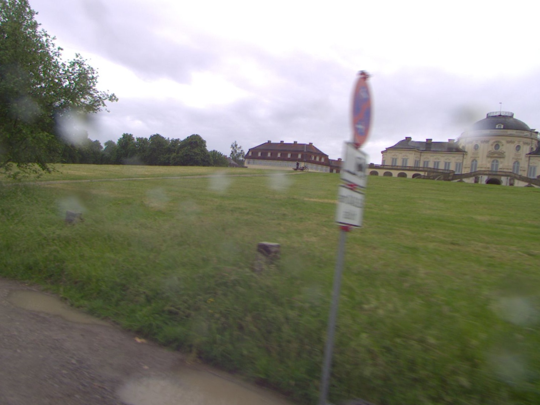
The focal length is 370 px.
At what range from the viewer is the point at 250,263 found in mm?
5818

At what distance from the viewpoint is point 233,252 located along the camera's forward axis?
6.29m

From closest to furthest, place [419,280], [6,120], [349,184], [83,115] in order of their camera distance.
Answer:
[349,184] → [419,280] → [6,120] → [83,115]

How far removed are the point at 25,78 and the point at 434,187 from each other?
29.2 metres

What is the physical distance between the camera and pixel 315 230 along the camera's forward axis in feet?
31.9

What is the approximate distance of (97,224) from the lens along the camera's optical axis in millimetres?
7357

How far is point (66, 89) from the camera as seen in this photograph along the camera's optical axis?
12.4 m

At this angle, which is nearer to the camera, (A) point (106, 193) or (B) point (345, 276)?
(B) point (345, 276)

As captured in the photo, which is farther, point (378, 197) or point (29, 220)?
point (378, 197)

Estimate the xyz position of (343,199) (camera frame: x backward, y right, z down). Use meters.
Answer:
(-3.15, 0.60, -0.02)

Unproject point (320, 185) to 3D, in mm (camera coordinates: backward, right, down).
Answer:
(-28071, 3676, -1232)

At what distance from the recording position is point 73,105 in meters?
12.0

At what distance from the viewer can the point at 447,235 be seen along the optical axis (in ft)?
31.9

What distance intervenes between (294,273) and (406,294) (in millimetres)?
1501

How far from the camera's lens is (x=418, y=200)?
20250 millimetres

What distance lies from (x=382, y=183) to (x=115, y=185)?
22345 millimetres

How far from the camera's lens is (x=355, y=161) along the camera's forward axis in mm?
3351

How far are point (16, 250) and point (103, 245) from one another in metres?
1.56

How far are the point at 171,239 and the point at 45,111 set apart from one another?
26.9ft

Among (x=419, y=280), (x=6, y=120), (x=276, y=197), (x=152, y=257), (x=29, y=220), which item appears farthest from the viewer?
(x=276, y=197)

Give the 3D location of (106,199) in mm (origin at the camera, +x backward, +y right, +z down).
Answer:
(-12626, -5724, -98)

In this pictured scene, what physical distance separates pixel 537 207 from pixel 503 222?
744 centimetres
